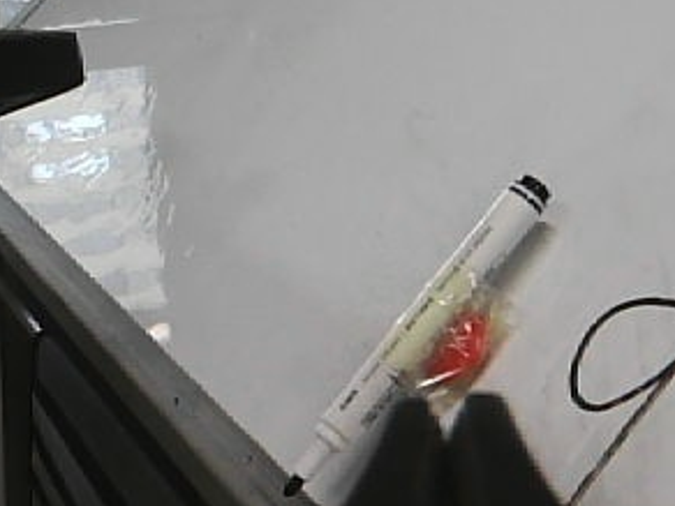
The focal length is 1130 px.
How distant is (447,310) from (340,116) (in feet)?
0.598

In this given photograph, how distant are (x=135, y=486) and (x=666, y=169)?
0.333m

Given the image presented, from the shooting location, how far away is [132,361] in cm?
53.5

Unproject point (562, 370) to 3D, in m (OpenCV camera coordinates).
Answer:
(0.075, 0.039, 0.373)

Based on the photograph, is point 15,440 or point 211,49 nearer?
point 211,49

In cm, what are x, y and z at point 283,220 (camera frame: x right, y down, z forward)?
(-2.5, -1.5, 53.1)

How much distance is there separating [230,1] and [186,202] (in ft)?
0.576

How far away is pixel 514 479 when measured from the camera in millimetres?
92

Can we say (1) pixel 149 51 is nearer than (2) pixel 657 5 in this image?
No

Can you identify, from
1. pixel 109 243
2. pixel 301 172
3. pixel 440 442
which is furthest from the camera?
pixel 109 243

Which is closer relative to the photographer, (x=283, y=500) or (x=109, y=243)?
(x=283, y=500)

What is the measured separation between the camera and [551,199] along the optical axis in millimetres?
421

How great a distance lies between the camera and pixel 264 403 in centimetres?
46.1

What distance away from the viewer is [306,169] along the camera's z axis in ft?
1.792

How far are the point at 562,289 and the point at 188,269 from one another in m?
0.229

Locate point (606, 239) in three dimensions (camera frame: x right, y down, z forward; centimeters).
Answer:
(9.4, -0.5, 39.1)

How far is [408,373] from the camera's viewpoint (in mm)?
394

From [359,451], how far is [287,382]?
6.5 cm

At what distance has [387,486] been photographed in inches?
3.64

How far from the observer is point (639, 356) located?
35.6cm

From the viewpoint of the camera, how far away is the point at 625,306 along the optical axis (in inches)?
14.57

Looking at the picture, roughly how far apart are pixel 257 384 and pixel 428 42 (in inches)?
7.28

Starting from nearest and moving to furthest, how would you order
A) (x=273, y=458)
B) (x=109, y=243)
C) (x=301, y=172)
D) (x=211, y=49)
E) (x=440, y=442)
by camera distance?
(x=440, y=442)
(x=273, y=458)
(x=301, y=172)
(x=109, y=243)
(x=211, y=49)
